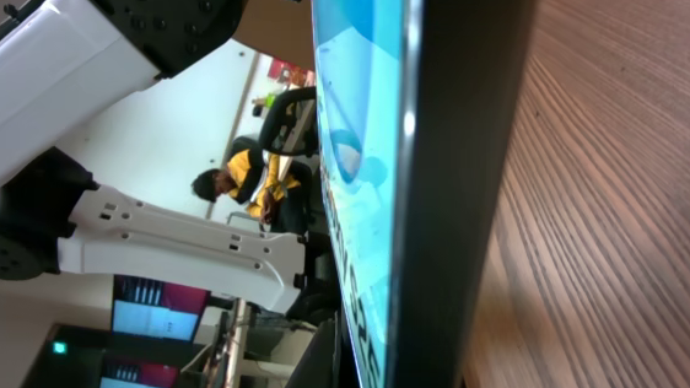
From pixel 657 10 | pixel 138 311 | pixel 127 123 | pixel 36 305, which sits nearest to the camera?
pixel 657 10

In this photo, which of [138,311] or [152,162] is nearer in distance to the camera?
[138,311]

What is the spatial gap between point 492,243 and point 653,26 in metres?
0.216

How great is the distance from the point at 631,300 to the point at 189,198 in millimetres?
2880

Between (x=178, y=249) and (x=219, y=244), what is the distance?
0.034 meters

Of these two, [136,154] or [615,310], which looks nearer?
[615,310]

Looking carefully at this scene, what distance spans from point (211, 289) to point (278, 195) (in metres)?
2.115

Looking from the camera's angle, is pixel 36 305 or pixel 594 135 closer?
pixel 594 135

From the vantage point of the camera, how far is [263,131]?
202.3 centimetres

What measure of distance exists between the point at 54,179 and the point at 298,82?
1965 millimetres

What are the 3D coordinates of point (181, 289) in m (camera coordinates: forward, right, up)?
(1.534, -0.625, -0.363)

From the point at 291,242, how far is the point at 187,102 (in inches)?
97.41

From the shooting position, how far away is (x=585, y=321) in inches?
10.81

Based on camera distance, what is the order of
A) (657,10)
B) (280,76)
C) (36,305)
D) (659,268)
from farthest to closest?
(36,305), (280,76), (657,10), (659,268)

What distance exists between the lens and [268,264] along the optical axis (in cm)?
37.2

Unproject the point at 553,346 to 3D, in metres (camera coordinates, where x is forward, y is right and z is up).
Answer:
(0.293, 0.156, -0.115)

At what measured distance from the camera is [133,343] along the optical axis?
1912 millimetres

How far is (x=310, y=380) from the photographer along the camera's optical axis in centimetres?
6.5

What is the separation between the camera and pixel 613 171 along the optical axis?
11.19 inches

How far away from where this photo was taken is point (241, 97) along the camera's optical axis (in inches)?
102.22

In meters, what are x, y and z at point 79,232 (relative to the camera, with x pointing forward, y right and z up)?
(0.321, -0.212, -0.031)

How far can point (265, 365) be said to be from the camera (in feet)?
5.140

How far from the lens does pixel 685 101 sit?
0.250 m
